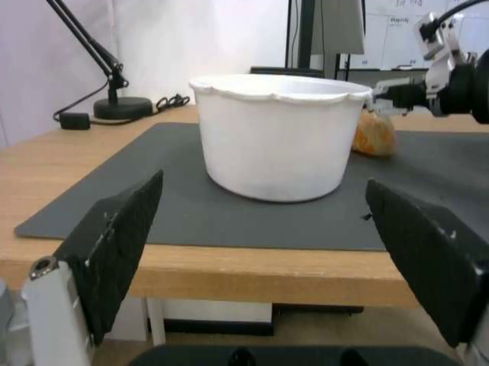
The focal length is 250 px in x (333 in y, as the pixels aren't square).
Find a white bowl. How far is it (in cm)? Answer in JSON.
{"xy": [277, 132], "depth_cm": 25.5}
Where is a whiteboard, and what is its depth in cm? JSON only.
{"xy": [391, 46], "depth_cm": 264.1}
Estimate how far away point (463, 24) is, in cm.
264.4
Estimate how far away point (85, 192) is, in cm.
30.3
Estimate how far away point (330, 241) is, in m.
0.234
